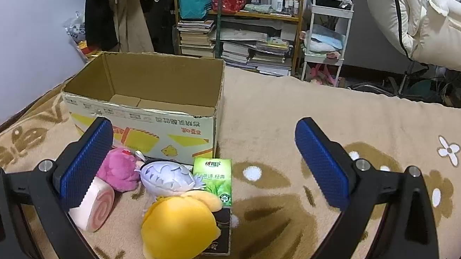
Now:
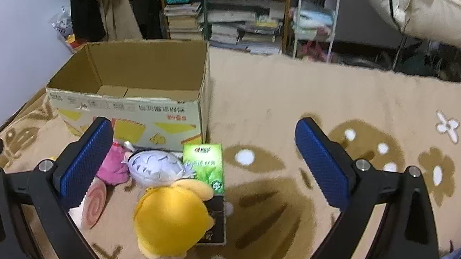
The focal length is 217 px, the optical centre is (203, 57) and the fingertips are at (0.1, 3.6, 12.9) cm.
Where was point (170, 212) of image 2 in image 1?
[178, 220]
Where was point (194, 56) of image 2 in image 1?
[210, 73]
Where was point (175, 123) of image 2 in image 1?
[189, 136]
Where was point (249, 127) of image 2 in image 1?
[258, 144]
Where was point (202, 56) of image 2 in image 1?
[219, 74]
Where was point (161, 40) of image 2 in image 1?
[178, 55]
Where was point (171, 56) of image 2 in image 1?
[188, 72]
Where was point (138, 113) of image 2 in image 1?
[154, 124]
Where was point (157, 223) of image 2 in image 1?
[164, 230]
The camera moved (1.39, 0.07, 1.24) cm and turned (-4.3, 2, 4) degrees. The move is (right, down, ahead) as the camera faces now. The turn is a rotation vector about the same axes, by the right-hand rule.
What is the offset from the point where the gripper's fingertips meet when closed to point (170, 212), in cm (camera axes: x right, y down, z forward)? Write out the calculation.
Match in image 1: (178, 220)
Lens distortion: too large to triangulate
Depth by eye ≈ 17.4 cm
Right of the camera ≈ -3.4 cm
Down from the camera ≈ 15.5 cm
From the fingertips = (right, down, depth) − fingertips = (-3.4, 15.5, 17.4) − (0.1, 3.6, 12.9) = (-3.5, 11.9, 4.5) cm
Between the fingers? no
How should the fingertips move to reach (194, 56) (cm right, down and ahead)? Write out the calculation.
Match in image 1: (210, 73)
Lens distortion: small
Corrected for the turn = (210, 73) rotated by (4.3, -2, -4) degrees = (203, 56)
Parallax in x = 203 − 194 = 9 px, too small to triangulate
Depth by eye ≈ 37.5 cm
Right of the camera ≈ -1.7 cm
Down from the camera ≈ -0.1 cm
From the fingertips = (right, down, depth) − fingertips = (-1.7, -0.1, 37.5) − (0.1, 3.6, 12.9) = (-1.8, -3.7, 24.6) cm
Between the fingers? no
